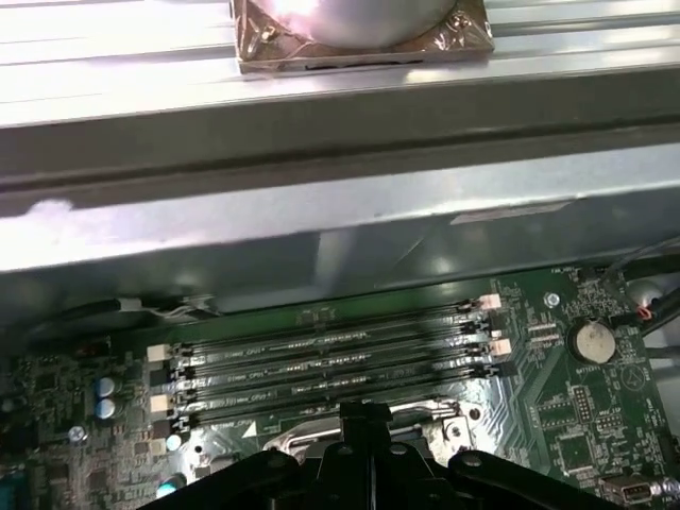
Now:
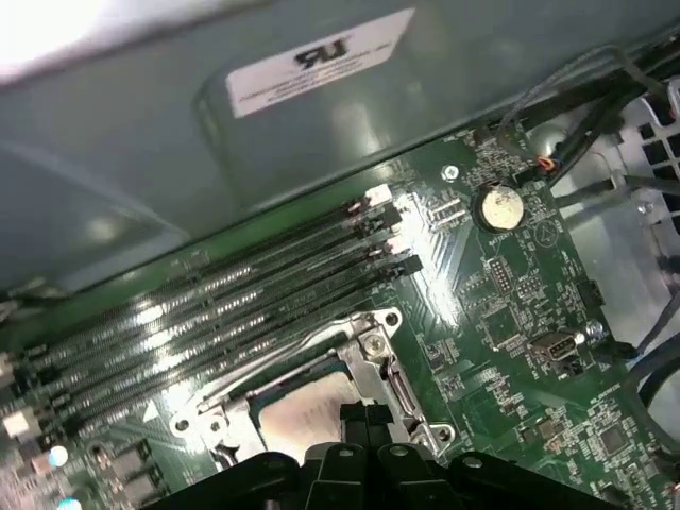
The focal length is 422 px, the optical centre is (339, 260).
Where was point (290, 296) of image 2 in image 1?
[392, 367]
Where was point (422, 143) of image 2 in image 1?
[531, 269]
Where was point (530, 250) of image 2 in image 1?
[615, 388]
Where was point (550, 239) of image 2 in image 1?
[636, 384]
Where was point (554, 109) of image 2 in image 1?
[653, 269]
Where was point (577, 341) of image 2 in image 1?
[653, 491]
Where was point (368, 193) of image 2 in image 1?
[482, 298]
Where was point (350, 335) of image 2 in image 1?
[435, 416]
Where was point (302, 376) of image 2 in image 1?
hidden
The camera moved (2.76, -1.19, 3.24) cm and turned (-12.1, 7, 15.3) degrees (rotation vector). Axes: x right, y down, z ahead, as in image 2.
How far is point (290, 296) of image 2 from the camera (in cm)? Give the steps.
Match in image 1: (392, 367)
Lens distortion: small
Without the rotation = (392, 367) rotated by (12.1, -7, -15.3) degrees = (354, 266)
Parallax in x = 354 − 290 = 64 px
Pixels from centre = 354 − 339 = 15 px
Depth = (focal length × move right − pixels from centre × move ahead) / parallax = (422 × 2.76 − 15 × 3.24) / 64 = (1164.72 − 48.6) / 64 = 1116.12 / 64 = 17.4 cm
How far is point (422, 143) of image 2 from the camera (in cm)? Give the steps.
Match in image 1: (531, 269)
Lens distortion: small
Without the rotation = (531, 269) rotated by (12.1, -7, -15.3) degrees = (461, 138)
Parallax in x = 461 − 422 = 39 px
Pixels from centre = 461 − 339 = 122 px
Depth = (focal length × move right − pixels from centre × move ahead) / parallax = (422 × 2.76 − 122 × 3.24) / 39 = (1164.72 − 395.28) / 39 = 769.44 / 39 = 19.7 cm
